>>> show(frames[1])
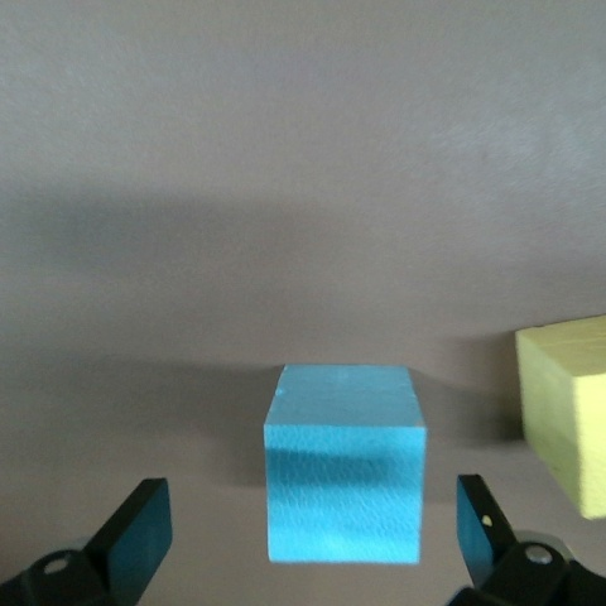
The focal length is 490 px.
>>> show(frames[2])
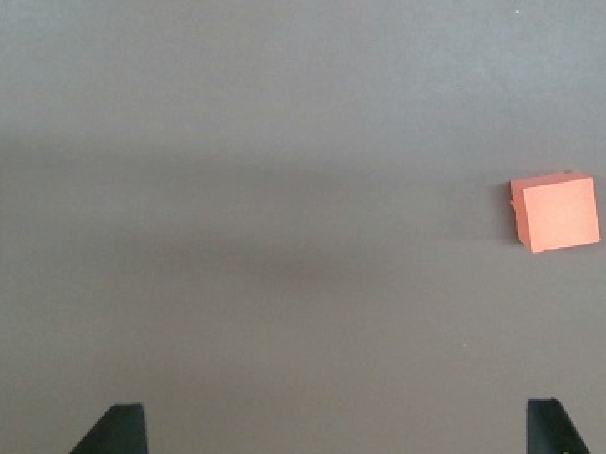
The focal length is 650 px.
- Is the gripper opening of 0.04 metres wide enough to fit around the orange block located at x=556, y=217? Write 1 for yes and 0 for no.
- 0
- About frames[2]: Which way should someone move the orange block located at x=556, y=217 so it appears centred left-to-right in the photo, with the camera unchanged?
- left
